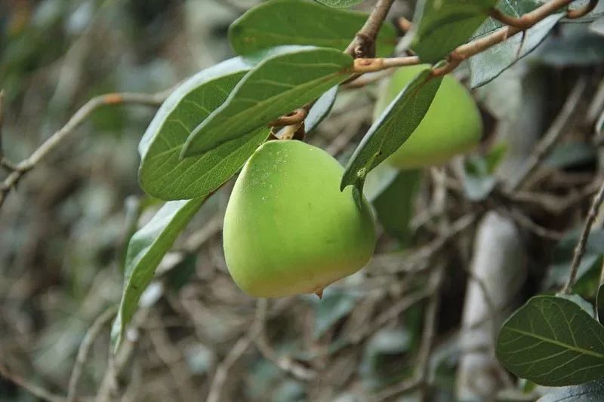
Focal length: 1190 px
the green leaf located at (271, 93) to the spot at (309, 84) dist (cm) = 1.9
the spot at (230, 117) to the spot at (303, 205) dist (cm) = 5.9
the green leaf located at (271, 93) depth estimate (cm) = 46.2
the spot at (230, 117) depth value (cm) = 45.3
